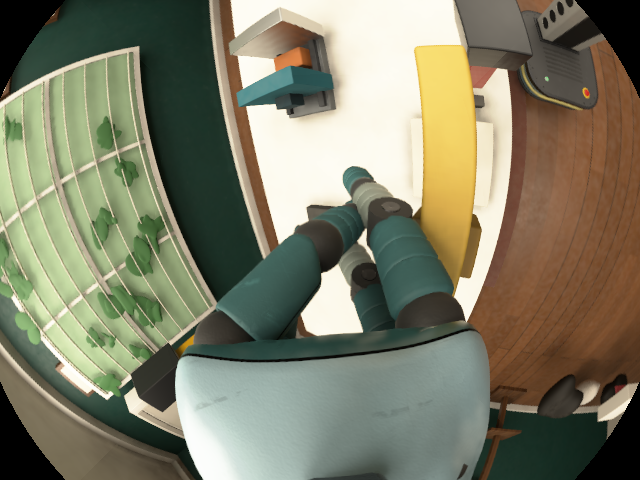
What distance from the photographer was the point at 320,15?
325mm

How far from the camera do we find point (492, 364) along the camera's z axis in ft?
4.497

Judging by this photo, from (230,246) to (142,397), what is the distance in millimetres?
2047

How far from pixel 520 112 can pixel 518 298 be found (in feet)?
4.104

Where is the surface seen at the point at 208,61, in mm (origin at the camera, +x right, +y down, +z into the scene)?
(-1110, -1777, 1351)

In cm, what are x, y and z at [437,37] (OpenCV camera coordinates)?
(24.5, -42.1, 24.2)

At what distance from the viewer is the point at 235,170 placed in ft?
6.568

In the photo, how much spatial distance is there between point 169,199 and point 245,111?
106.3cm

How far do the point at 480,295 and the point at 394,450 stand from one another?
174.2 cm

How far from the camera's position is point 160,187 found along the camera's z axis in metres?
1.301

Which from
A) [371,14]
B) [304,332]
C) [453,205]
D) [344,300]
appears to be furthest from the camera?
[304,332]

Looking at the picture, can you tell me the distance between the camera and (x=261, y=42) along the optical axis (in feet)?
1.042

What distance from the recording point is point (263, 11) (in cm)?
37.1

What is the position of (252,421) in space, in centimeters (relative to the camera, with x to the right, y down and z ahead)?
(-1.1, 2.9, 2.3)

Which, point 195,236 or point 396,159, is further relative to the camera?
point 195,236

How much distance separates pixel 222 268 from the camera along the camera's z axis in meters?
2.078

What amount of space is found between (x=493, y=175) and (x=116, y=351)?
8.212 feet

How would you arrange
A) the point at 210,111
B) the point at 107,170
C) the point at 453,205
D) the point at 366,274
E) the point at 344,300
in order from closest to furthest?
the point at 453,205 → the point at 366,274 → the point at 344,300 → the point at 107,170 → the point at 210,111

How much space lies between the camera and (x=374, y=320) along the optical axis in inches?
3.21

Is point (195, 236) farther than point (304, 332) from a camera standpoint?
No

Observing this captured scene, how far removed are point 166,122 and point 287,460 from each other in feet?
6.875

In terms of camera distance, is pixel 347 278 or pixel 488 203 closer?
pixel 347 278

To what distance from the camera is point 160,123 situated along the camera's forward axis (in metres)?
1.232
